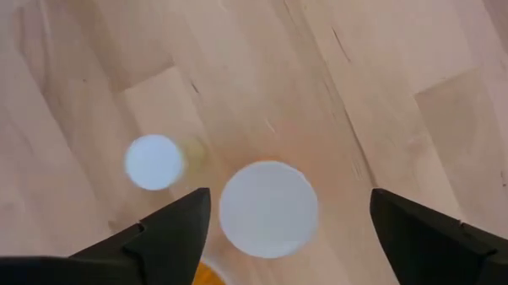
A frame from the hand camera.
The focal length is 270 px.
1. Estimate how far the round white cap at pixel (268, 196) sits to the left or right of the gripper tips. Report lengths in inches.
Left: 0.4 inches
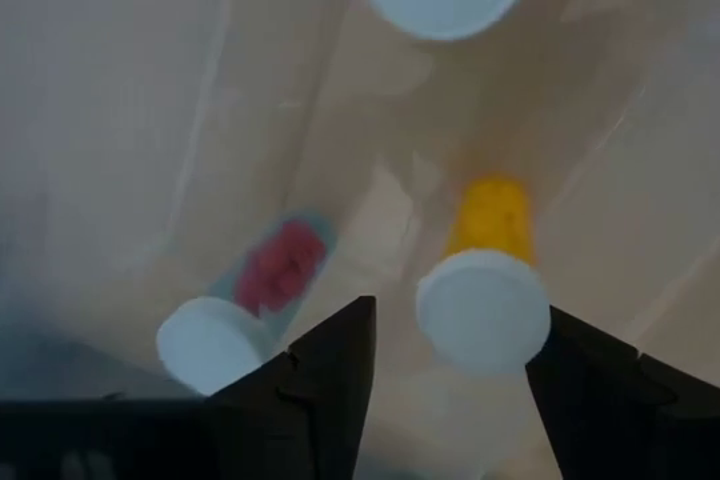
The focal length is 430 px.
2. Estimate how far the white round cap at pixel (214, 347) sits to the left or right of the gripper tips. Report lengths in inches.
Left: 2.3 inches
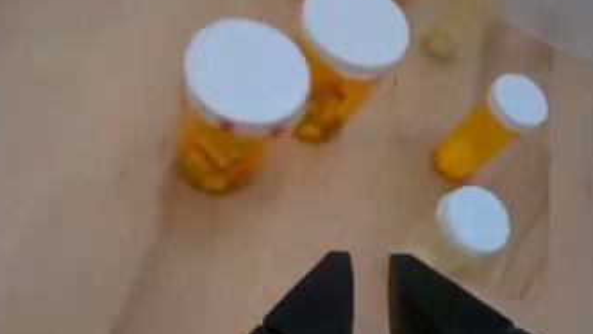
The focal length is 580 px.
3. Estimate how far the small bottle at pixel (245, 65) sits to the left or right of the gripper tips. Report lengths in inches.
Left: 1.5 inches
